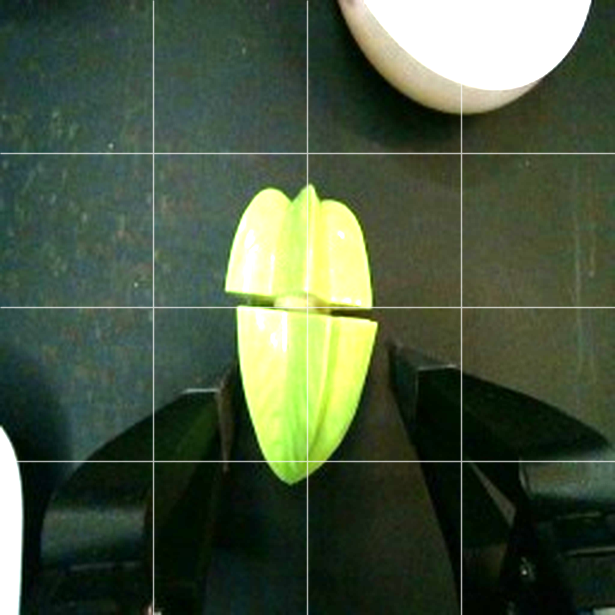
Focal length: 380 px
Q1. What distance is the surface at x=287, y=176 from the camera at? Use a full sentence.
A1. The estimated depth of the surface at x=287, y=176 from the camera is 15.7 cm.

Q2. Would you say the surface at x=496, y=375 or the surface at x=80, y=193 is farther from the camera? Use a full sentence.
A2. Of the pair the surface at x=496, y=375 and the surface at x=80, y=193, the one farther out is the surface at x=496, y=375.

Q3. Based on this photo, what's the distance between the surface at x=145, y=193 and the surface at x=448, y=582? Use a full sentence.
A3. Taking depth into account, the surface at x=145, y=193 and the surface at x=448, y=582 are 17.2 cm apart.

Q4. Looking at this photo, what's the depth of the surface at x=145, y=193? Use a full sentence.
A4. The camera's distance to the surface at x=145, y=193 comes out to 14.6 cm.

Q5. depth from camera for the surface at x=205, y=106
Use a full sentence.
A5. The z-distance from the camera to the surface at x=205, y=106 is 15.3 cm.

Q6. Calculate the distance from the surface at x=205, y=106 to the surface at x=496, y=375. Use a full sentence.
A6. The straight-line distance between the surface at x=205, y=106 and the surface at x=496, y=375 is 15.2 cm.

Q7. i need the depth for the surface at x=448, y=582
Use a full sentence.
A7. Relative to the camera, the surface at x=448, y=582 sits at a depth of 15.7 cm.

